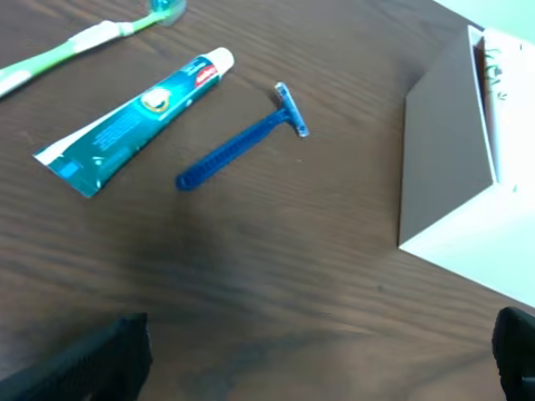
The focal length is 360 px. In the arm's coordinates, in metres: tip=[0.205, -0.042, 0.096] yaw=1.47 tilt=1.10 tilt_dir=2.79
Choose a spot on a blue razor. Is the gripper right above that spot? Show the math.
Blue razor: at (246, 139)
Where the gripper would land: (213, 379)
Offset right in the picture ≈ -0.005 m, after correcting for the viewing angle (in raw pixels, the point is right of the landing spot)
Offset up in the picture ≈ 0.145 m
Picture right, in the arm's axes = (cos(yaw), sin(yaw)) = (cos(1.47), sin(1.47)) = (0.101, 0.995)
Picture up, in the arm's axes = (-sin(yaw), cos(yaw)) = (-0.995, 0.101)
Move = offset right × picture right + offset up × picture up = -0.005 × (0.101, 0.995) + 0.145 × (-0.995, 0.101) = (-0.145, 0.010) m
New position = tip + move = (0.205, -0.042) + (-0.145, 0.010) = (0.060, -0.032) m
Distance to move = √((-0.145)² + 0.010²) = 0.145 m
Lined up (within 0.02 m)? 0.145 ≥ 0.02, so no
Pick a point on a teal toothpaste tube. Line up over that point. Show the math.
Teal toothpaste tube: at (90, 154)
Where the gripper would land: (213, 379)
Offset right in the picture ≈ -0.086 m
Offset up in the picture ≈ 0.101 m
Picture right, in the arm's axes = (cos(yaw), sin(yaw)) = (cos(1.47), sin(1.47)) = (0.101, 0.995)
Picture up, in the arm's axes = (-sin(yaw), cos(yaw)) = (-0.995, 0.101)
Move = offset right × picture right + offset up × picture up = -0.086 × (0.101, 0.995) + 0.101 × (-0.995, 0.101) = (-0.109, -0.075) m
New position = tip + move = (0.205, -0.042) + (-0.109, -0.075) = (0.096, -0.117) m
Distance to move = √((-0.109)² + (-0.075)²) = 0.132 m
Lined up already (within 0.02 m)? 0.132 ≥ 0.02, so no
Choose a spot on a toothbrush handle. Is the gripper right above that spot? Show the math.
Toothbrush handle: at (1, 81)
Where the gripper would land: (213, 379)
Offset right in the picture ≈ -0.139 m
Offset up in the picture ≈ 0.133 m
Picture right, in the arm's axes = (cos(yaw), sin(yaw)) = (cos(1.47), sin(1.47)) = (0.101, 0.995)
Picture up, in the arm's axes = (-sin(yaw), cos(yaw)) = (-0.995, 0.101)
Move = offset right × picture right + offset up × picture up = -0.139 × (0.101, 0.995) + 0.133 × (-0.995, 0.101) = (-0.146, -0.125) m
New position = tip + move = (0.205, -0.042) + (-0.146, -0.125) = (0.059, -0.167) m
Distance to move = √((-0.146)² + (-0.125)²) = 0.192 m
Lined up (within 0.02 m)? 0.192 ≥ 0.02, so no
